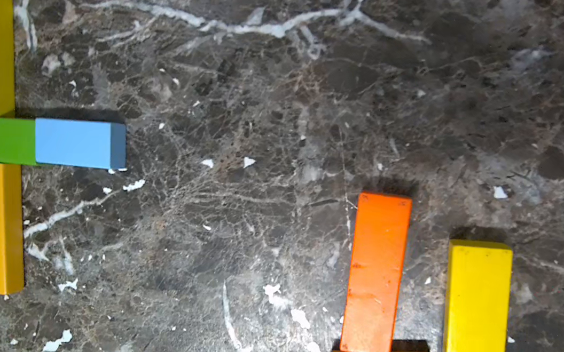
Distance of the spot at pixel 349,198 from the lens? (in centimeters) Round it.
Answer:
22 cm
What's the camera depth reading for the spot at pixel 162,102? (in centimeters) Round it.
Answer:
25 cm
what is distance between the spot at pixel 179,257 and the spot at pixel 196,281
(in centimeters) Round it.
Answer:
2 cm
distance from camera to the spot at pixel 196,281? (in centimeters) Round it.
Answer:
25 cm
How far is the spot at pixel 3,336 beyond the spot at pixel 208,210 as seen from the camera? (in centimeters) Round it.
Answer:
6 cm
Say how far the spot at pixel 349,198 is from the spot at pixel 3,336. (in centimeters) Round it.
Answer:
29 cm
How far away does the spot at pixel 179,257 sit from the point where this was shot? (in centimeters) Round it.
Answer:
25 cm
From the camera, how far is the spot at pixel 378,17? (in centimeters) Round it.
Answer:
21 cm
